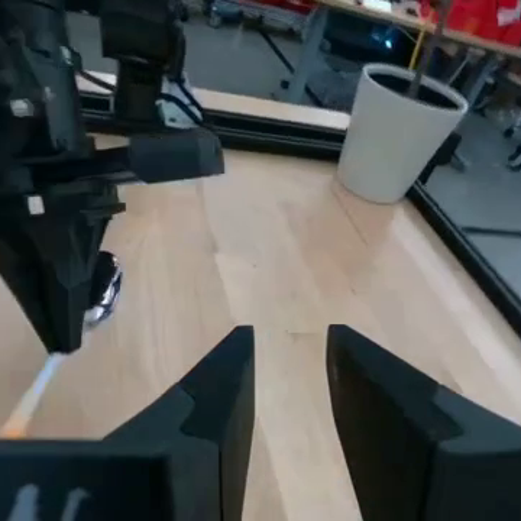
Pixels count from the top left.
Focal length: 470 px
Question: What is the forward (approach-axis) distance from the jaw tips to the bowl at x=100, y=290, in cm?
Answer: 14.1

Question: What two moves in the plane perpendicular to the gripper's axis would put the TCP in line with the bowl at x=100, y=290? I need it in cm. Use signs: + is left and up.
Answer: (9.1, -4.9)

